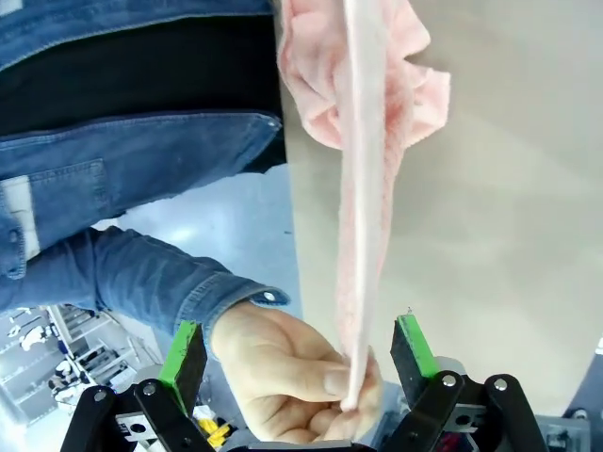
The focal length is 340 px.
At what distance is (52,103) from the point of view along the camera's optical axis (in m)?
0.28

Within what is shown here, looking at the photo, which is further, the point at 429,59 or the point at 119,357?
the point at 119,357

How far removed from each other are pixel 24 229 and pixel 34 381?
6.25 metres

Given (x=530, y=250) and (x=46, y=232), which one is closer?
(x=46, y=232)

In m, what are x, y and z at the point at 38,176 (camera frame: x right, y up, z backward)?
(-0.285, 0.059, -0.290)

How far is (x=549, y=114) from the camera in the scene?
352mm

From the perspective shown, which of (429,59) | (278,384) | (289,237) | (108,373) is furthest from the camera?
(108,373)

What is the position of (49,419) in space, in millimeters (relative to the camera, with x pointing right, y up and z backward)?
(-4525, -3394, -4245)

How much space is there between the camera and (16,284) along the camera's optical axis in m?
0.30

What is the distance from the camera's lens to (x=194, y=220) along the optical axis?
2325 millimetres

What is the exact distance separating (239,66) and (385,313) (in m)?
0.50

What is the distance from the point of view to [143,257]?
366 mm

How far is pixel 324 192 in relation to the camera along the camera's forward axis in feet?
1.96

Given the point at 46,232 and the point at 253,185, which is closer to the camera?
the point at 46,232

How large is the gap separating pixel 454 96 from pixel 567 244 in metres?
0.27

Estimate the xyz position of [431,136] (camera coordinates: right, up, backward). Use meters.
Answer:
(0.191, 0.139, -0.462)

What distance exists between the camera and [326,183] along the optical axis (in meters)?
0.59

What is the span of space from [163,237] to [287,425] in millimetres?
2679

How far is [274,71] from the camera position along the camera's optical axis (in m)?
0.55

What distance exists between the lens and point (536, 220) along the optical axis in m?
0.41

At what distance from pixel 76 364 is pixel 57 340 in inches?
27.89

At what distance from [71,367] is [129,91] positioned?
5.85 m

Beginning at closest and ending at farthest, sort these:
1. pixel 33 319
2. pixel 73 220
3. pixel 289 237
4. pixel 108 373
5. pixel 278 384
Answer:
pixel 278 384
pixel 73 220
pixel 289 237
pixel 33 319
pixel 108 373
